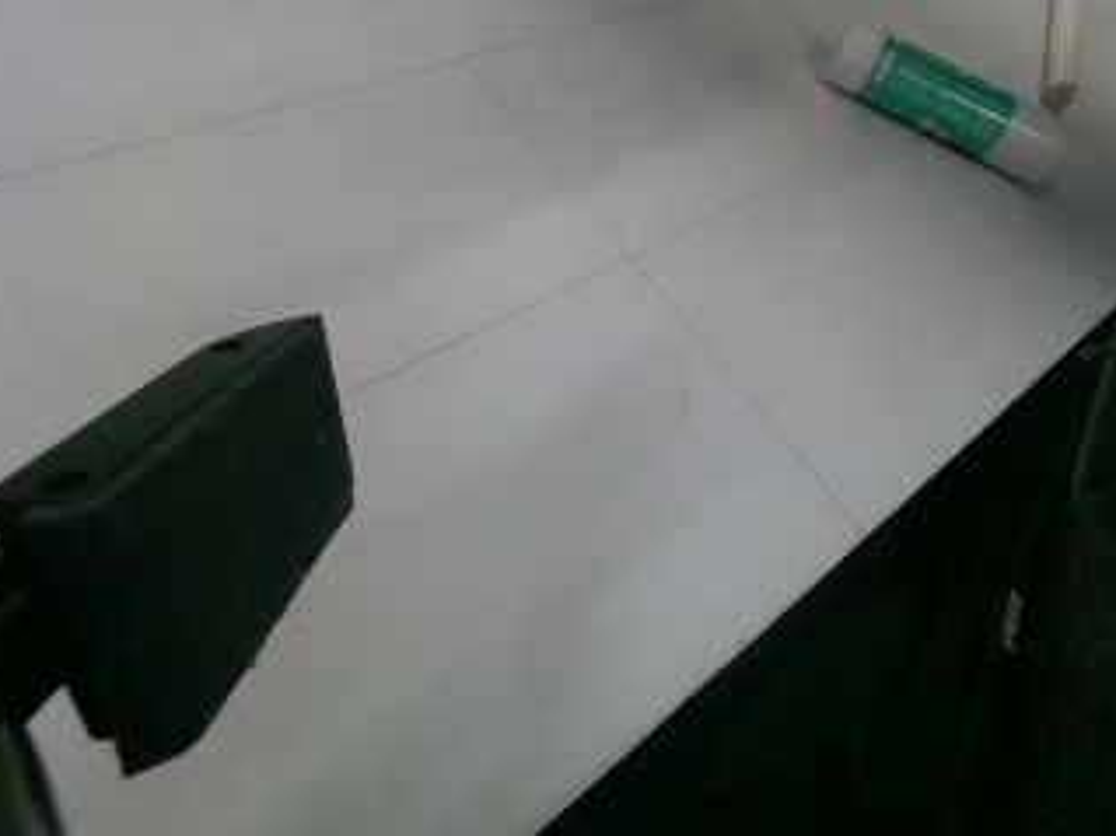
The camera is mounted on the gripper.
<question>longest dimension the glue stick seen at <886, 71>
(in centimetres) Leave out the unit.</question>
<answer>9.5</answer>
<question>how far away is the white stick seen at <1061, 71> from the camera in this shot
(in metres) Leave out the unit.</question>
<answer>0.341</answer>
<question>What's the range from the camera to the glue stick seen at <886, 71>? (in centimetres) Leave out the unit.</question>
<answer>28.4</answer>
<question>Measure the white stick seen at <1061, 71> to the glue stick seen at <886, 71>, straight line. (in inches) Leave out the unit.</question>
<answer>4.6</answer>
